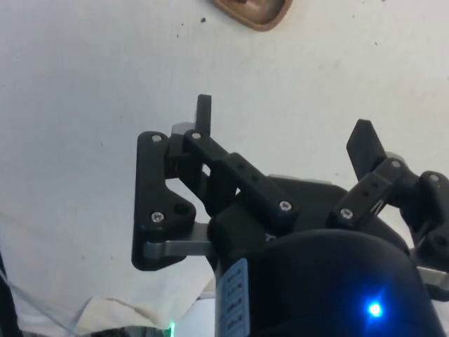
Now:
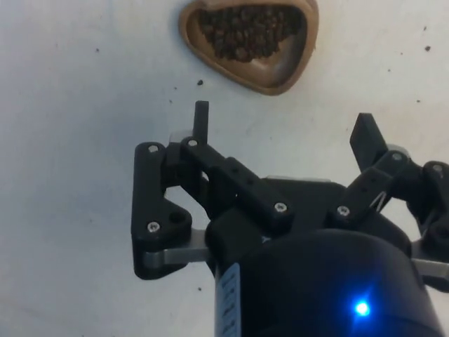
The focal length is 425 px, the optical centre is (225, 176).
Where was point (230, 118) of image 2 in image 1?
[226, 52]
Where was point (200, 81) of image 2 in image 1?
[203, 18]
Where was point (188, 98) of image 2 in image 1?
[193, 33]
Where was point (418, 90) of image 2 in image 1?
[377, 33]
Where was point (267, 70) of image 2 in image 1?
[260, 9]
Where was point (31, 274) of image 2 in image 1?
[45, 195]
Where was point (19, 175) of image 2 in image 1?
[43, 99]
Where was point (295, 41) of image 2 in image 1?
out of view
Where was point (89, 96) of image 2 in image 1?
[110, 28]
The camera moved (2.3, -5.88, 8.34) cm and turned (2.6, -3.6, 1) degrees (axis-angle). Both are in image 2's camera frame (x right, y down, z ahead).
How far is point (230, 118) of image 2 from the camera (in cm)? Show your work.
In image 1: (226, 52)
Lens distortion: small
With the camera's turn undone = (226, 52) rotated by (-2.6, 3.6, -1) degrees = (251, 72)
Parallax in y = 72 - 118 = -46 px
Pixels from centre = 72 - 176 = -104 px
Depth = (focal length * move down - pixels from centre * move ahead) / parallax = (425 * (-5.88) - (-104) * 8.34) / (-46) = (-2499 - (-867.36)) / (-46) = -1631.64 / (-46) = 35.5 cm
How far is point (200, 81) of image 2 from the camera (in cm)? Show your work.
In image 1: (203, 18)
Lens distortion: small
With the camera's turn undone = (203, 18) rotated by (-2.6, 3.6, -1) degrees = (227, 40)
Parallax in y = 40 - 81 = -41 px
Pixels from centre = 40 - 176 = -136 px
Depth = (focal length * move down - pixels from centre * move ahead) / parallax = (425 * (-5.88) - (-136) * 8.34) / (-41) = (-2499 - (-1134.24)) / (-41) = -1364.76 / (-41) = 33.3 cm
